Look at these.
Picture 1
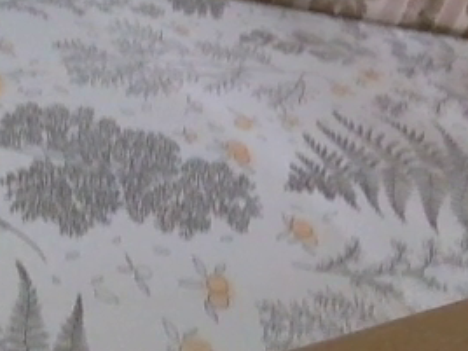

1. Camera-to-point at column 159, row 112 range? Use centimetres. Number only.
36.4
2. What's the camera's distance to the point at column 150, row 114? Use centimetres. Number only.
36.2
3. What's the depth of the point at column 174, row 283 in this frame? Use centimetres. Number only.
27.9
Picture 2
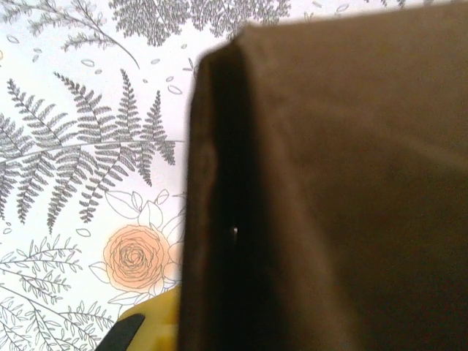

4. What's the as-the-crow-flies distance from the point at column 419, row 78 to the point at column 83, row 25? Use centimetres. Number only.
22.4
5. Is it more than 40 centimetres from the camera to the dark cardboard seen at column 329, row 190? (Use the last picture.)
nope
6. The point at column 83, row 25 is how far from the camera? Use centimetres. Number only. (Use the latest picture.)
18.8
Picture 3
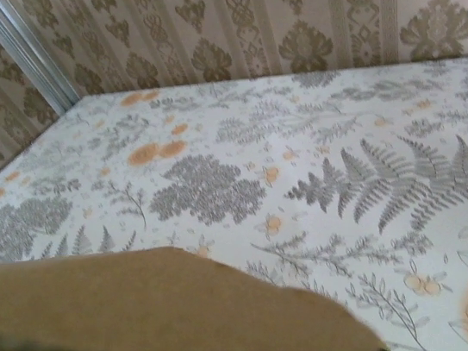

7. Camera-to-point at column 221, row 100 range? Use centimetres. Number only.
44.4
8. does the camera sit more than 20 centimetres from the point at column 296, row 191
yep
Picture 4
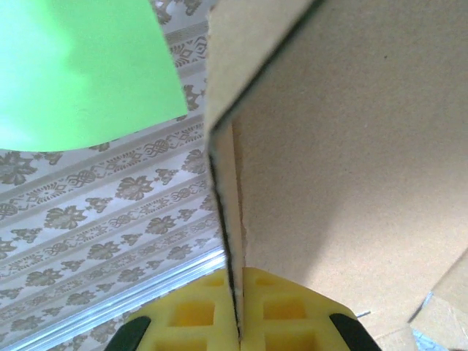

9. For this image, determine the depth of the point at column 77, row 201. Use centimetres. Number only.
51.0
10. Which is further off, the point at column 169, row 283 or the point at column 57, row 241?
point at column 169, row 283
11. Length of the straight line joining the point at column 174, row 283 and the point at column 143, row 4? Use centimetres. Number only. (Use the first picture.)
23.7
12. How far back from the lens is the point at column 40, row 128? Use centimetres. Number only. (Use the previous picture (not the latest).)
65.5
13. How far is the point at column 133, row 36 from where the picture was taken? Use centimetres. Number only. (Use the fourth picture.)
10.6
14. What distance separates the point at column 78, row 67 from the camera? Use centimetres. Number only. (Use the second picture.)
18.5
